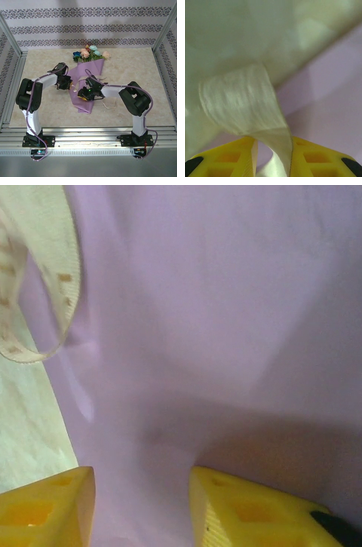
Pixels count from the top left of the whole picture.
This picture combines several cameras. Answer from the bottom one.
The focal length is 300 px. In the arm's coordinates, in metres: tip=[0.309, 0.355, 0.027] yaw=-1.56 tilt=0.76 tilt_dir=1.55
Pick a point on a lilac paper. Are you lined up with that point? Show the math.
Lilac paper: at (216, 321)
Going straight down, the gripper lands at: (171, 457)
Offset right in the picture: about 0.012 m
Offset up in the picture: about 0.050 m
Picture right, in the arm's axes = (cos(yaw), sin(yaw)) = (cos(-1.56), sin(-1.56)) = (0.011, -1.000)
Picture up, in the arm's axes = (-sin(yaw), cos(yaw)) = (1.000, 0.011)
Move = offset right * picture right + offset up * picture up = 0.012 * (0.011, -1.000) + 0.050 * (1.000, 0.011) = (0.050, -0.011) m
Goal = tip + move = (0.309, 0.355) + (0.050, -0.011) = (0.359, 0.344) m
Length of the move = sqrt(0.050^2 + (-0.011)^2) = 0.051 m
Lined up (within 0.02 m)? 0.051 >= 0.02, so no
